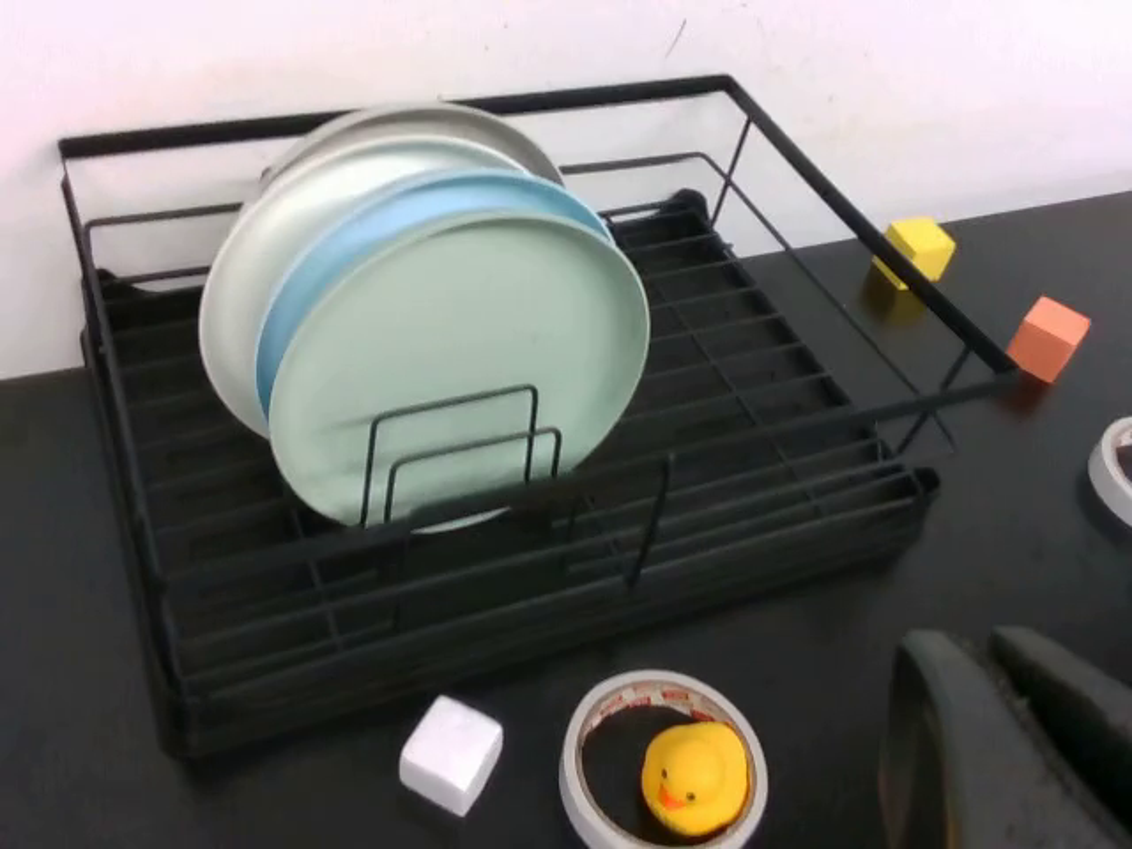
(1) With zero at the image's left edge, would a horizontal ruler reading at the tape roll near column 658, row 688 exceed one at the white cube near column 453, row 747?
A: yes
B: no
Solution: A
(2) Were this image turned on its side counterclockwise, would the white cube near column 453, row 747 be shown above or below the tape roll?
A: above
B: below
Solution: B
